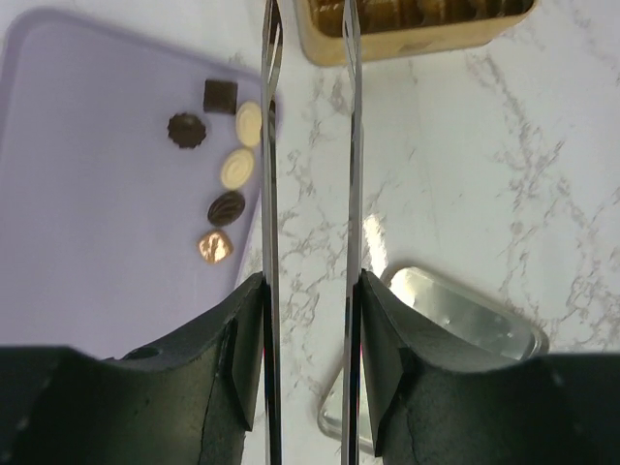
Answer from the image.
Question: Which direction, right or left, would a camera pan that heads away from the lilac plastic board located at (104, 202)?
Answer: right

Question: Which of the image's two halves, right or left, should you print if you want the part of the lilac plastic board located at (104, 202) out of the print?
Answer: right

